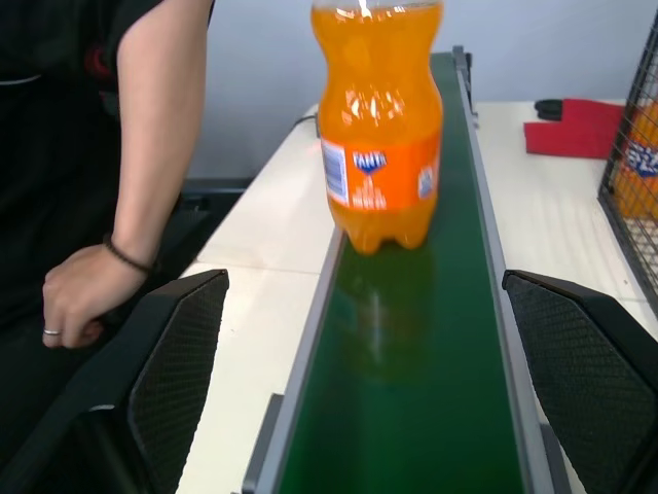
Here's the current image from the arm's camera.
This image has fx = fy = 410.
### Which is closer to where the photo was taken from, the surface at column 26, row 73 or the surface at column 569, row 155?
surface at column 26, row 73

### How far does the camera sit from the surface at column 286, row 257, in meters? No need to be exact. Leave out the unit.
0.37

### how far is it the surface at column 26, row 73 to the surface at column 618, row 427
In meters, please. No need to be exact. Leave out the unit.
0.49

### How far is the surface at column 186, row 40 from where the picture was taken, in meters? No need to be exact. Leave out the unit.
0.35

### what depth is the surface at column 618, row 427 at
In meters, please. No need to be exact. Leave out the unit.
0.06

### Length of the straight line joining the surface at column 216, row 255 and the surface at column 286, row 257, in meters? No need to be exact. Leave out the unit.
0.08

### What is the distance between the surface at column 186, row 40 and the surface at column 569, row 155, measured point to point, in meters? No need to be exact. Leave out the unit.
0.40

